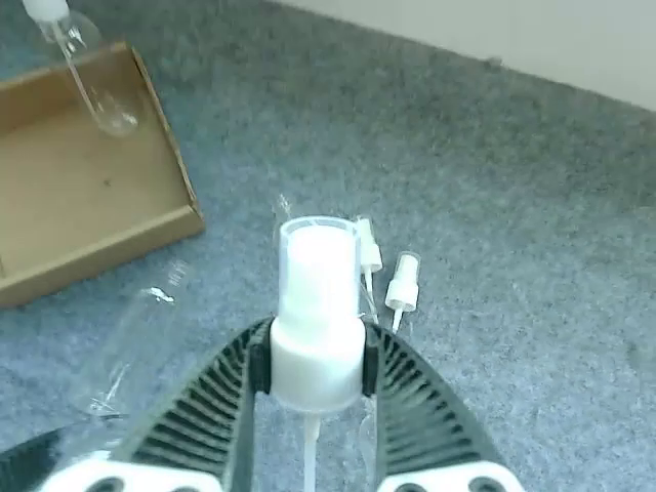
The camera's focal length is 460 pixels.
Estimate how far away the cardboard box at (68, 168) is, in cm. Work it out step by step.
Physical size ≈ 15.5 cm
Endpoints: (35, 71), (104, 270)
Size in pixels = √((104 - 35)² + (270 - 71)²) = 211 px
Depth = focal length · physical size / size in pixels = 460 · 15.5 / 211 = 33.8 cm
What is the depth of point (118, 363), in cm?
32.5
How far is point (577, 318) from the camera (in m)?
0.346
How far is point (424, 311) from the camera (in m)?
0.343
